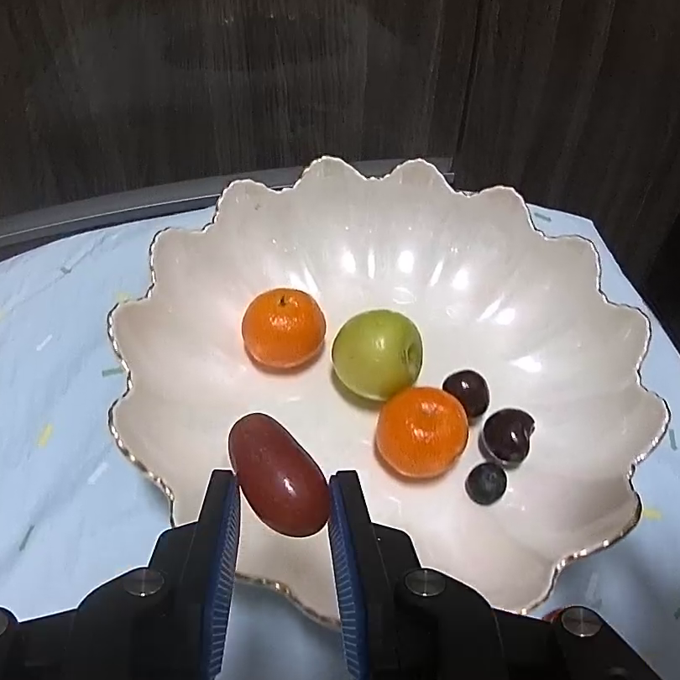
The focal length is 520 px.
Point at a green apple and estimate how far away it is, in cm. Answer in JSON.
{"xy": [374, 350], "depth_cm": 26.1}
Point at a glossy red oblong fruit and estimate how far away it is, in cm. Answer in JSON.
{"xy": [281, 479], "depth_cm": 11.6}
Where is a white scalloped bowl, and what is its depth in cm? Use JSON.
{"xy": [505, 301], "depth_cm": 31.5}
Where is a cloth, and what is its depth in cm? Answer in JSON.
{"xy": [6, 494], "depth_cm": 25.7}
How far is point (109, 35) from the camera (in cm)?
38.9
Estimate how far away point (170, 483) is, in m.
0.21
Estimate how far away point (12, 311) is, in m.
0.35
